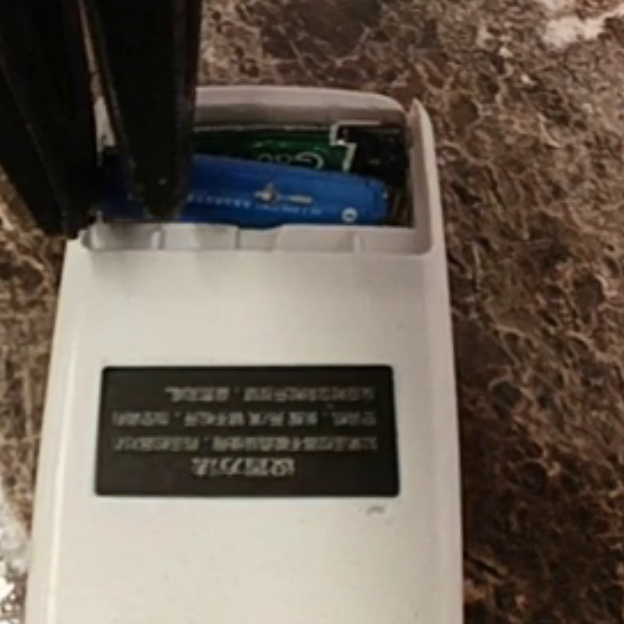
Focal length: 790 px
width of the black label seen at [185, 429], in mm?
16 millimetres
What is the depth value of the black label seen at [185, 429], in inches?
3.8 inches
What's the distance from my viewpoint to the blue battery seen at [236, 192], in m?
0.108 metres
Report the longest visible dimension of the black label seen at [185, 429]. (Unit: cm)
3.6 centimetres
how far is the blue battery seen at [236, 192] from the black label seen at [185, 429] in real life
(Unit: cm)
3.6 centimetres
